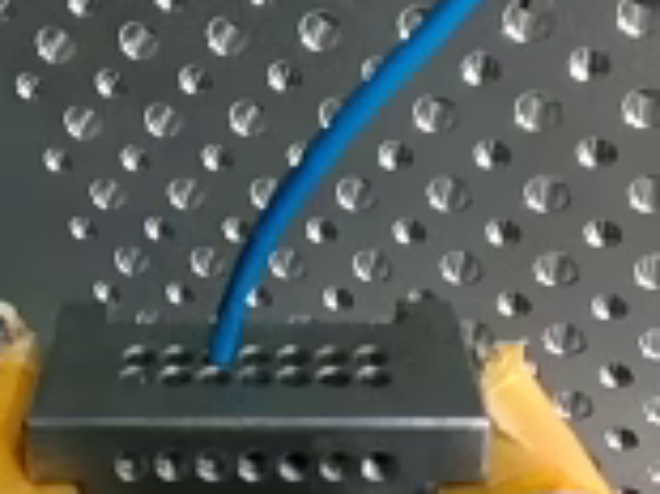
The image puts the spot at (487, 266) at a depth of 28.1 cm.
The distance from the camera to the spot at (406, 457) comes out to 11.0 cm.
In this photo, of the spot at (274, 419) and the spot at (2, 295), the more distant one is the spot at (2, 295).
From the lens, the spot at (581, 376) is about 29.5 cm away.
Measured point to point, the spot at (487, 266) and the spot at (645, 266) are 3.2 cm apart.
